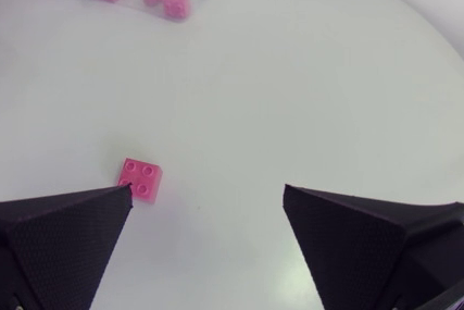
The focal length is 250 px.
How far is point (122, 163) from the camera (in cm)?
22.4
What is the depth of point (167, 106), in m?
0.252
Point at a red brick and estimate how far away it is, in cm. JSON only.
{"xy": [140, 181], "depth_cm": 19.7}
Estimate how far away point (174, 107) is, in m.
0.251
